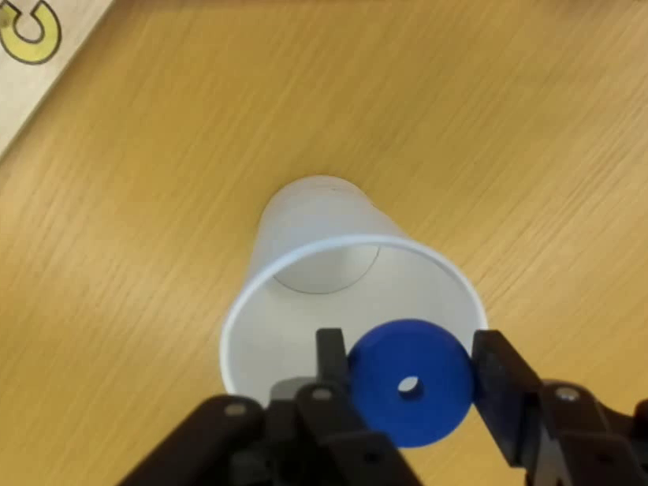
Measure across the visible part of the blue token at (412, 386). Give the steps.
True size ≈ 3.6 cm
Endpoints: (400, 320), (423, 446)
Size in pixels = √((423 − 400)² + (446 − 320)²) = 128 px
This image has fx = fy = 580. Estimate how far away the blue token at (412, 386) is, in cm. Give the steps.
Distance = focal length × true size ÷ size in pixels = 580 × 3.6 ÷ 128 = 16.3 cm
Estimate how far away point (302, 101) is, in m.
0.255
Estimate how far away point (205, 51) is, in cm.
24.1
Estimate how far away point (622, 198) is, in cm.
29.3
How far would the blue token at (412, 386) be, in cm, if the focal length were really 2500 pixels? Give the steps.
Distance = focal length × true size ÷ size in pixels = 2500 × 3.6 ÷ 128 = 70.3 cm
